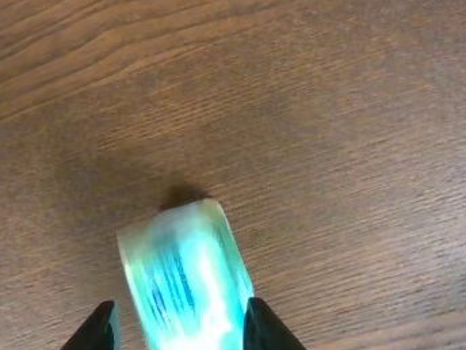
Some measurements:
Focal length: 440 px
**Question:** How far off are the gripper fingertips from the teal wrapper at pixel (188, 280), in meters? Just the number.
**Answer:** 0.030

